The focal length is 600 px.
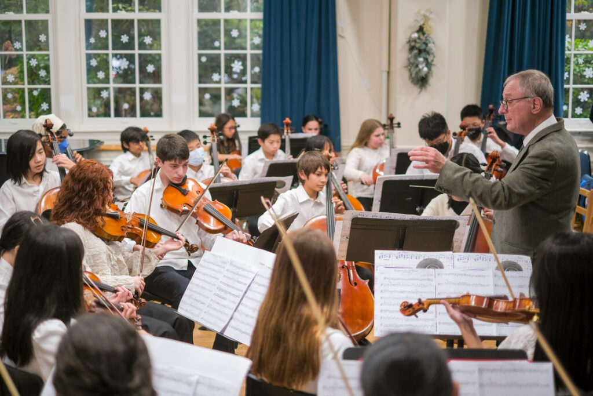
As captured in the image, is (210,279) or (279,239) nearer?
(210,279)

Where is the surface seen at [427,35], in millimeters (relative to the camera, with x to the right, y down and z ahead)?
(1297, -1617, 5957)

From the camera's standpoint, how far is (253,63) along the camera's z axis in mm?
6730

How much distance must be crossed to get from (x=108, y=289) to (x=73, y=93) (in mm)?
4947

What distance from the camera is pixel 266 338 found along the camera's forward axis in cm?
159

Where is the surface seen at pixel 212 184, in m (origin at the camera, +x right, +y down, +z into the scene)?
(-0.49, -0.08, 3.52)

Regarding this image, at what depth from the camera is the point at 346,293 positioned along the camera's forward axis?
2850mm

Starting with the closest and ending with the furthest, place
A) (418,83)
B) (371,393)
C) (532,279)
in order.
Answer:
(371,393) < (532,279) < (418,83)

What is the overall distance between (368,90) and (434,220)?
4.08 metres

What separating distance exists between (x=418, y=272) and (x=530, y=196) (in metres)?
0.52

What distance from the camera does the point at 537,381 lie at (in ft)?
4.42

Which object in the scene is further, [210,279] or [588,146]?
[588,146]

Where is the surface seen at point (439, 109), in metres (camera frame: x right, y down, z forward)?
(1.45, -0.89, 6.08)

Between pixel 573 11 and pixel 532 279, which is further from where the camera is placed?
pixel 573 11

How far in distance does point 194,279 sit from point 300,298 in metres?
0.72

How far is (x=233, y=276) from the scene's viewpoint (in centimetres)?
209

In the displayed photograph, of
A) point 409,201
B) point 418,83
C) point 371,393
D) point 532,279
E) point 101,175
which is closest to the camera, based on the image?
point 371,393

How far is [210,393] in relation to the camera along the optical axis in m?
1.32

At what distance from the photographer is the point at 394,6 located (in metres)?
6.21

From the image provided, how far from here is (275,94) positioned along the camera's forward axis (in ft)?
21.0

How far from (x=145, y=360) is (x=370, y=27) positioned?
19.1 feet

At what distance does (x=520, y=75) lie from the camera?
90.7 inches

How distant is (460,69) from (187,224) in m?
4.12
